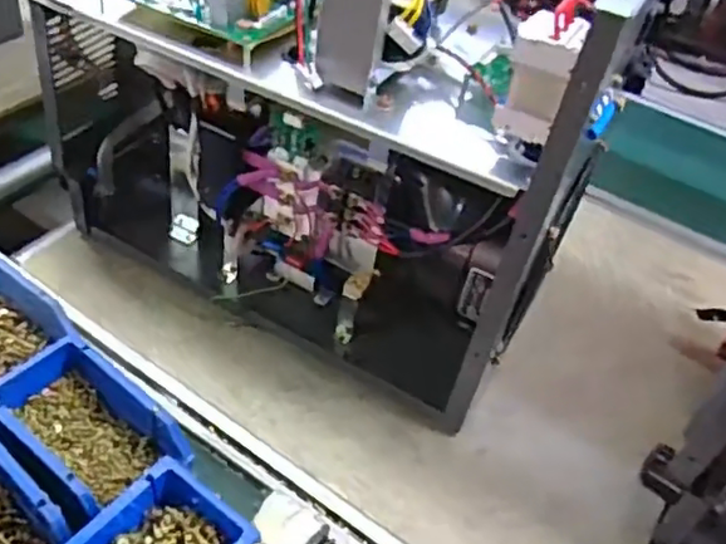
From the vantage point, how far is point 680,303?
93.9cm

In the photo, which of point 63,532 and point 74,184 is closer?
point 63,532

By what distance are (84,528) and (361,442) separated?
270 millimetres

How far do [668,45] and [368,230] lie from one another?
3.298 ft

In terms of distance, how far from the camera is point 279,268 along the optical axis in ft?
2.747

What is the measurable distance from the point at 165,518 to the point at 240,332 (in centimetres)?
25.0

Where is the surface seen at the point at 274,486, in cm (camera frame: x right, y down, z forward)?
(-8.0, 19.0, 66.5)

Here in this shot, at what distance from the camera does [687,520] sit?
0.713 m

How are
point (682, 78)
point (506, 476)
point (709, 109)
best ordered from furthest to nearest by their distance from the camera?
point (682, 78) > point (709, 109) > point (506, 476)

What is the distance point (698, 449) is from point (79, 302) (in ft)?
2.007

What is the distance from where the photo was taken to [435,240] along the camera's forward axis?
0.656 metres

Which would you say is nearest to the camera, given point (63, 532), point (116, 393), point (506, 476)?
point (63, 532)

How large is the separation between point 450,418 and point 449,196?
0.216 metres

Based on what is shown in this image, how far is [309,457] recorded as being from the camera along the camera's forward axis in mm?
710

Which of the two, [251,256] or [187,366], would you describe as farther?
[251,256]

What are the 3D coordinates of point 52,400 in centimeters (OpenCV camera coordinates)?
(-27.7, 11.4, 64.7)

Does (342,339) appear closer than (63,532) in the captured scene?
No

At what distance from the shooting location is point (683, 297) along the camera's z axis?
94.8cm

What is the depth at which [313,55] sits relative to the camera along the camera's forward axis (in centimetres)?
61.8

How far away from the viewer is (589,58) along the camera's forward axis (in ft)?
1.589

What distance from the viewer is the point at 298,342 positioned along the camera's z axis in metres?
0.795

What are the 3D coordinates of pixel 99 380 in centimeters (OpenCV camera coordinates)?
(-23.8, 9.7, 66.0)

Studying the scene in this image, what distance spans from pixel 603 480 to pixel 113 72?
0.691 m
